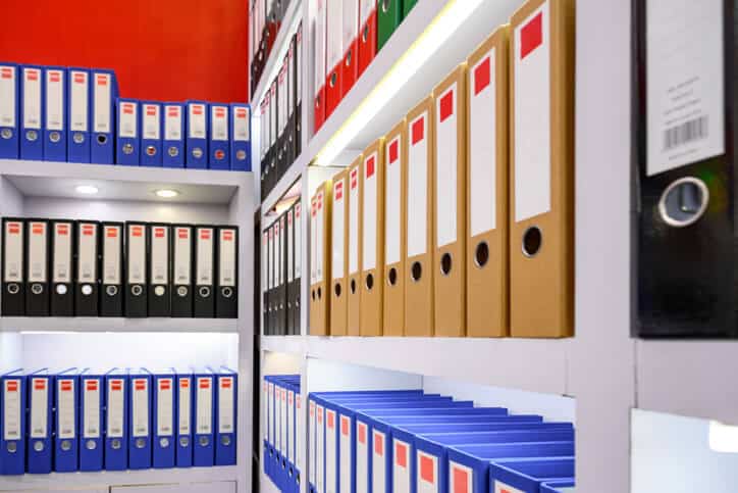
1. Which of the two, the blue binder with white label at [40, 422] or the white spine label at [483, 145], is further from the camera? Answer in a sentence.
Of the blue binder with white label at [40, 422] and the white spine label at [483, 145], the more remote from the camera is the blue binder with white label.
2. I'm wondering whether the blue binder with white label at [40, 422] is less wide than 0.15 meters. Answer yes or no.
yes
3. Out of the beige cardboard binder at [487, 188] and the white spine label at [483, 145], which has the greater longest dimension? Answer in a sentence.
For the beige cardboard binder at [487, 188] versus the white spine label at [483, 145], the larger object is the beige cardboard binder.
4. How far are the blue binder with white label at [40, 422] and the beige cardboard binder at [487, 188] from each other in metres? Answer in a sentence.
The distance from the blue binder with white label at [40, 422] to the beige cardboard binder at [487, 188] is 2.38 meters.
5. If I'm looking through this camera, how far away is the beige cardboard binder at [487, 188] in metres? Answer in a sentence.
Along the camera's viewing axis, the beige cardboard binder at [487, 188] is 1.33 meters out.
